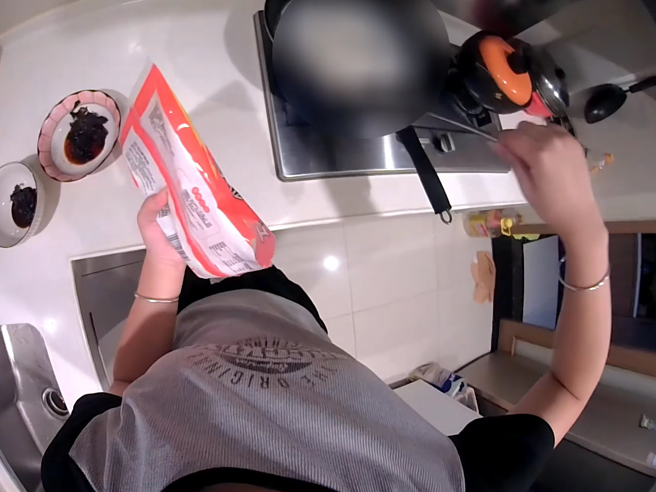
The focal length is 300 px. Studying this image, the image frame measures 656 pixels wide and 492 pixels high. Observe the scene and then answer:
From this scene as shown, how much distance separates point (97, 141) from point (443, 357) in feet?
6.765

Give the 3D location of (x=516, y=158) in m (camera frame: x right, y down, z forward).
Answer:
(0.173, -0.078, 0.223)

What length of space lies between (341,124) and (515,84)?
0.476 m

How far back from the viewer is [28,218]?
1.069 ft

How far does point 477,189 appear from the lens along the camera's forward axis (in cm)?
73.7

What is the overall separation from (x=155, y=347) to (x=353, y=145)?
63.4 cm

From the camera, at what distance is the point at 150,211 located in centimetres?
28.3

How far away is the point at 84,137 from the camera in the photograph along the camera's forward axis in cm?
37.3

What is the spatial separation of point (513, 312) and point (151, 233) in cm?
258.7

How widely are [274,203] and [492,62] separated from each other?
0.607 m

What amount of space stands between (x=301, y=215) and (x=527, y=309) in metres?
2.736

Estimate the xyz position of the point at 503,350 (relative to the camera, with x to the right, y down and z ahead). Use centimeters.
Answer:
(144.9, 81.4, 200.4)

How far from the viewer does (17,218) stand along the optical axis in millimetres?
313

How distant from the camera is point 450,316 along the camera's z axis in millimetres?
1786

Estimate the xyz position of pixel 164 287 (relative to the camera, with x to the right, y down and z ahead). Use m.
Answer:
(-0.202, 0.052, 0.330)

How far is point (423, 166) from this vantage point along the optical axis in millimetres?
429

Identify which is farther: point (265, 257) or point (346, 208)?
point (346, 208)

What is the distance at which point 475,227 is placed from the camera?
179.4 cm

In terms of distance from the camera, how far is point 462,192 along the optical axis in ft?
2.355
